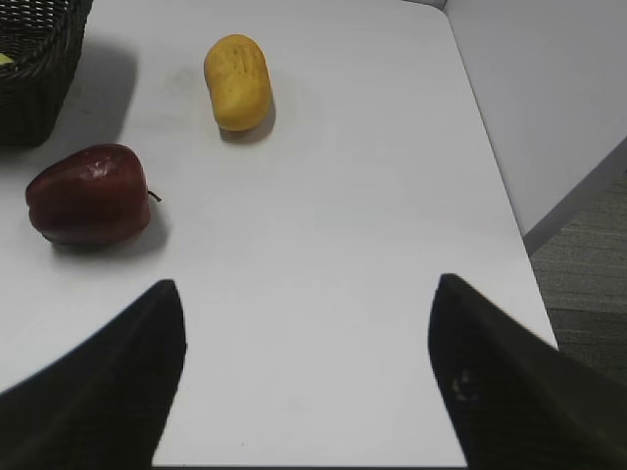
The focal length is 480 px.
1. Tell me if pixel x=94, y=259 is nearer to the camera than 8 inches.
No.
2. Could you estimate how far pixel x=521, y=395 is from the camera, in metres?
0.078
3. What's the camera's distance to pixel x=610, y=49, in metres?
0.359
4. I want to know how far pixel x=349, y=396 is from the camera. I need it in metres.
0.327
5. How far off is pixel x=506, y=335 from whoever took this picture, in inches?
3.6
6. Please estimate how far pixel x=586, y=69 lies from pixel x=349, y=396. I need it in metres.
0.311
